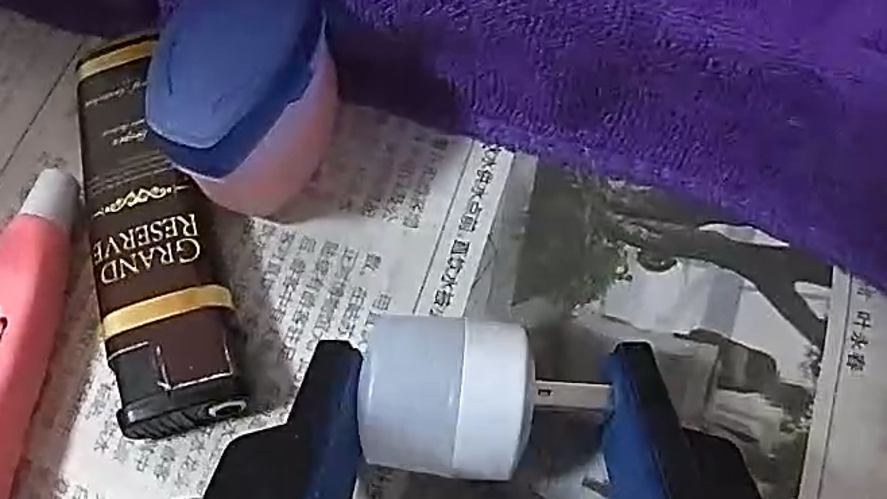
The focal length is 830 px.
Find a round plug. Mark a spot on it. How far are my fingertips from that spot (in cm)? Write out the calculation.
Where the fingertips would meet: at (491, 384), depth ≈ 12.9 cm
Round plug: at (448, 394), depth ≈ 10.9 cm
Ahead = object depth - fingertip depth = 10.9 - 12.9 = -2.0 cm
Right of the fingertips ≈ -0.6 cm
Down from the fingertips ≈ -0.4 cm
Distance = sqrt(ahead^2 + right^2 + down^2) = sqrt((-2.0)^2 + (-0.6)^2 + (-0.4)^2) = 2.1 cm
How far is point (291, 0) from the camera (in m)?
0.124
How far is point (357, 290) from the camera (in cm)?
13.7
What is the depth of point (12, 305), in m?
0.122
